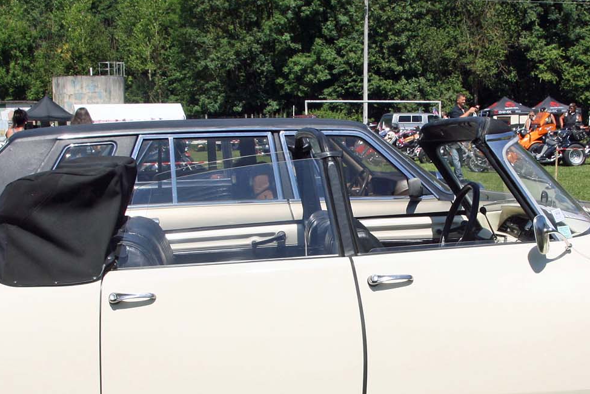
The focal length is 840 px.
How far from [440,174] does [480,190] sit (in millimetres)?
355

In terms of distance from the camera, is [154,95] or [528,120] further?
[154,95]

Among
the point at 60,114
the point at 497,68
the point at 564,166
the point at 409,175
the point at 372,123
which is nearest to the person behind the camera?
the point at 409,175

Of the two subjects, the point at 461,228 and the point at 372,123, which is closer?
the point at 461,228

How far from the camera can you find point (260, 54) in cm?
5441

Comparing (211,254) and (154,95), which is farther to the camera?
(154,95)

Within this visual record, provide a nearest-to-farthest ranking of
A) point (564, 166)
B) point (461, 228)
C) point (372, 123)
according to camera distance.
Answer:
point (461, 228) < point (564, 166) < point (372, 123)

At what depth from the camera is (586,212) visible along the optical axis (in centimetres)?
411

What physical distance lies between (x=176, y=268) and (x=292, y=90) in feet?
164

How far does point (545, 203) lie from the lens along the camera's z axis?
3.91 meters

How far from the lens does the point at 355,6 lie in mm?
51540

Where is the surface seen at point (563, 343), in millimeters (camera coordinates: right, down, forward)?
(1162, 634, 3534)

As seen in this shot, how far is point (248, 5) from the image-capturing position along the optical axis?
56.0 m

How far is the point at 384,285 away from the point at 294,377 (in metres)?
0.54

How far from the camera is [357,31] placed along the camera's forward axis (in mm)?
51374

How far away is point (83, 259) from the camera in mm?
3693

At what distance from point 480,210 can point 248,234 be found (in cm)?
129

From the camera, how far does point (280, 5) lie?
2085 inches

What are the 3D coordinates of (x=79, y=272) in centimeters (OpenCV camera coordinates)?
(-91, 32, 368)

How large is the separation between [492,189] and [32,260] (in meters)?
2.55

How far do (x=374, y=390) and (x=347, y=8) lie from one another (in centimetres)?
5004

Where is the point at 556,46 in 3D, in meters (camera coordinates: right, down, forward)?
(15.63, -8.97, 49.25)

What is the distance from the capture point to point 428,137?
15.1 ft
